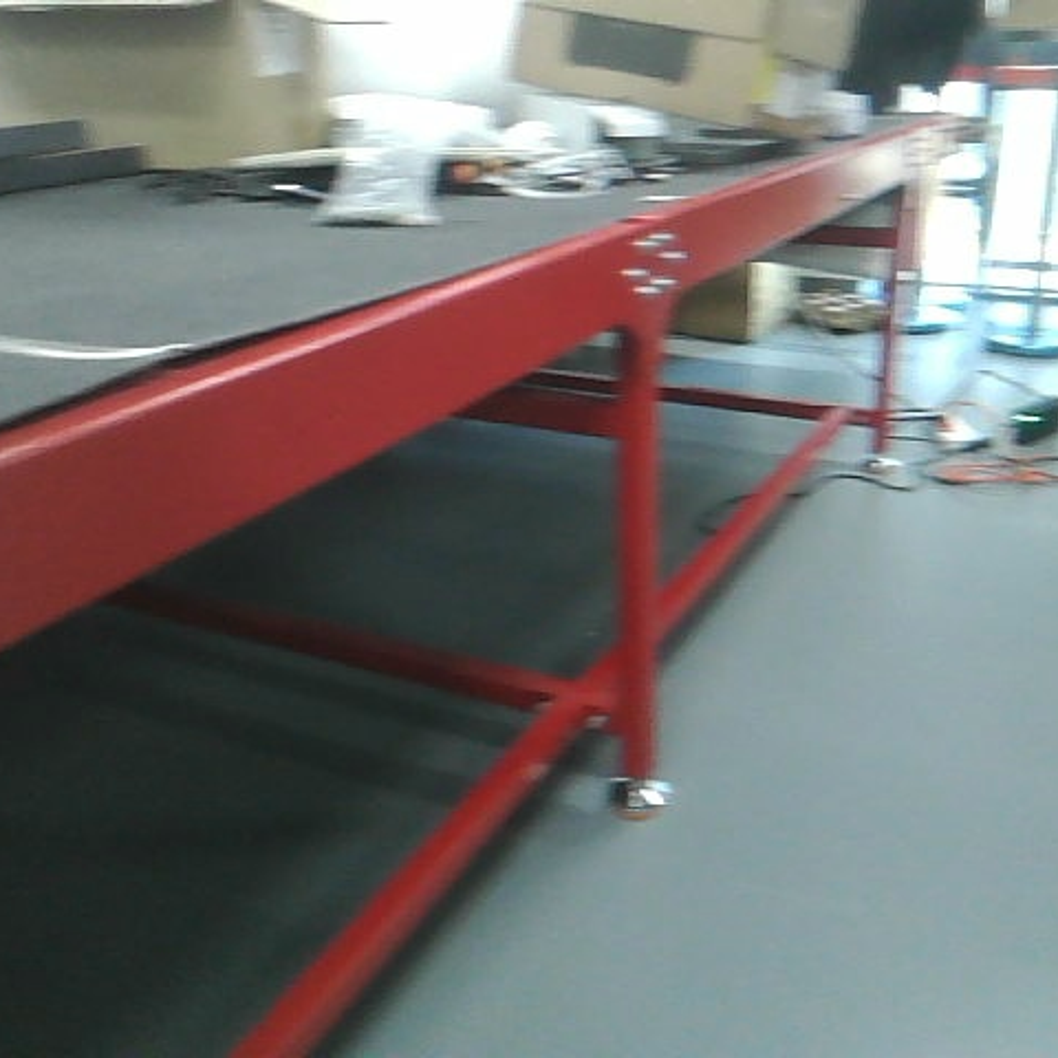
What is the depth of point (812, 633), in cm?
196.8
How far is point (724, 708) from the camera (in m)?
1.733
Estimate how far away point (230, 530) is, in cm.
67.2
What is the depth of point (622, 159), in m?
1.682
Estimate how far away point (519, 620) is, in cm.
204.8
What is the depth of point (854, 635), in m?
1.946
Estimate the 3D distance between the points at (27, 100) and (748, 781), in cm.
149.9
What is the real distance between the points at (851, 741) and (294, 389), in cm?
114.6
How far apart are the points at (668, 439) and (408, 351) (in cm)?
51.0
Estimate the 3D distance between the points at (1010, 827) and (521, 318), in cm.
96.9
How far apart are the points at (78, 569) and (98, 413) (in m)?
0.101
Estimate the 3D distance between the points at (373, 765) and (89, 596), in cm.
109.3
